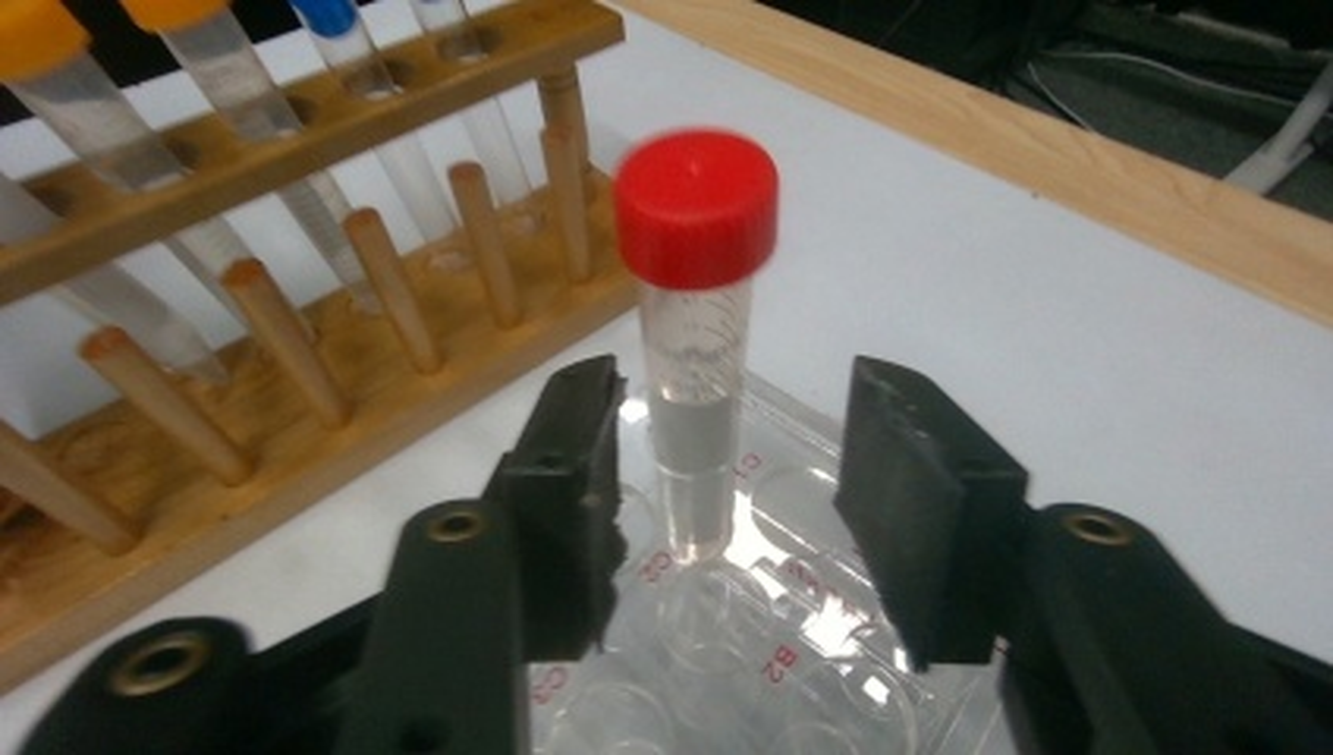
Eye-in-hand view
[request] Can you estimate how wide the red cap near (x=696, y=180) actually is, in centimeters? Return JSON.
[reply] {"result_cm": 1.9}
